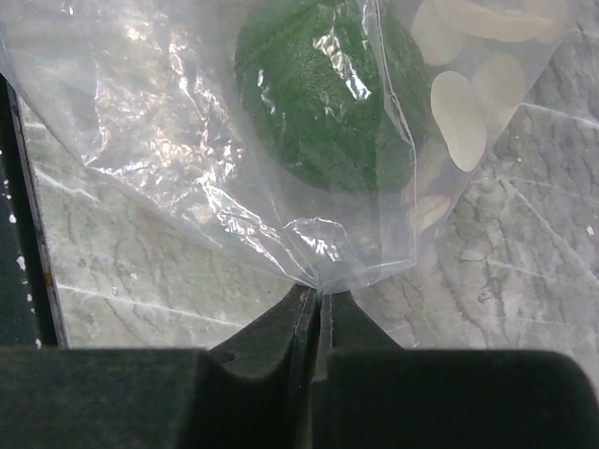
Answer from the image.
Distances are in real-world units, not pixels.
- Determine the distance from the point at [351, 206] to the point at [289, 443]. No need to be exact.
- ~0.11 m.
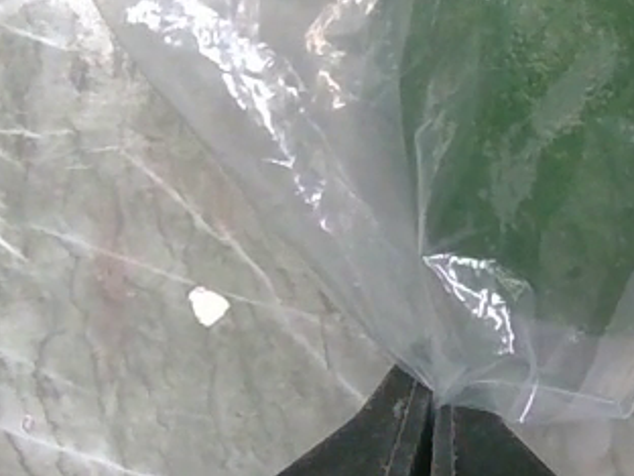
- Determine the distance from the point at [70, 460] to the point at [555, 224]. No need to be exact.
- ~0.14 m.
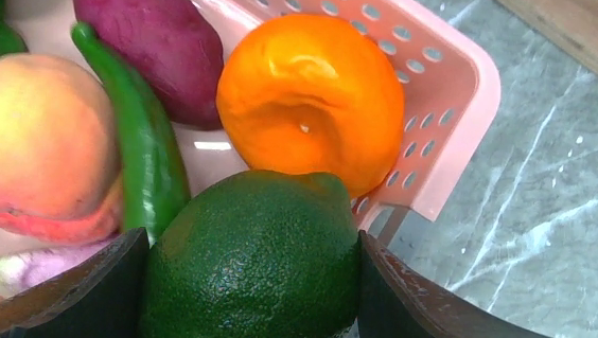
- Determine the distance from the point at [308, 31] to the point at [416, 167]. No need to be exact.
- ~0.07 m.
